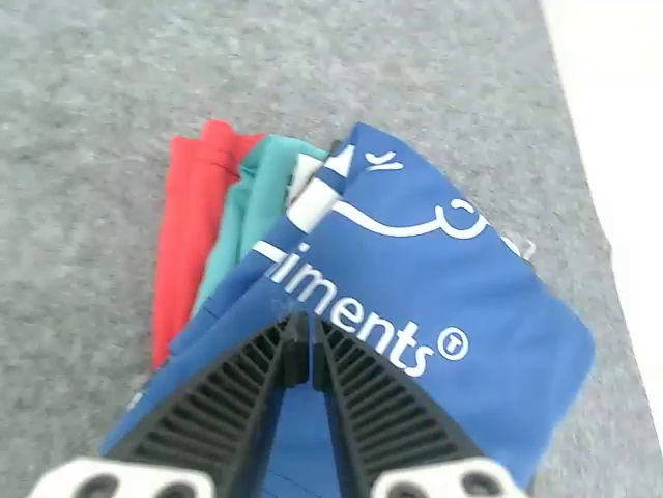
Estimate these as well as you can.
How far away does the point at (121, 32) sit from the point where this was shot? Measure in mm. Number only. 237
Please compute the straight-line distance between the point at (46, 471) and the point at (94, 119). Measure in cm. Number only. 15.2
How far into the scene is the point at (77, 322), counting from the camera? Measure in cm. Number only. 19.7
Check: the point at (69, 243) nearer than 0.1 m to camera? Nope.
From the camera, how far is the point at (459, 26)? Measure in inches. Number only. 15.0
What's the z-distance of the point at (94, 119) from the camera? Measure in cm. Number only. 22.0
